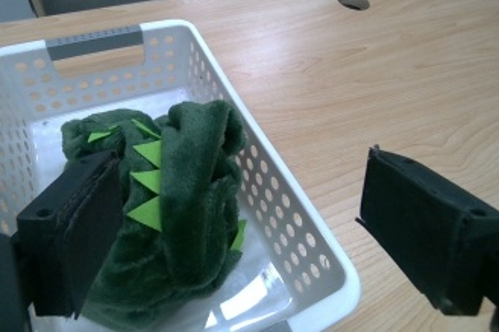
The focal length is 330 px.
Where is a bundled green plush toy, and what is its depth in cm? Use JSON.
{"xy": [175, 253], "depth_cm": 15.0}
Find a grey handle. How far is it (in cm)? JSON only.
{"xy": [75, 46], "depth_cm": 27.3}
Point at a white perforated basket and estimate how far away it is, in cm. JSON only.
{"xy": [288, 290], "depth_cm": 23.1}
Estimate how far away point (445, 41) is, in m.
0.447
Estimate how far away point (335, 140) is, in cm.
32.4
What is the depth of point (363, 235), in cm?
26.4
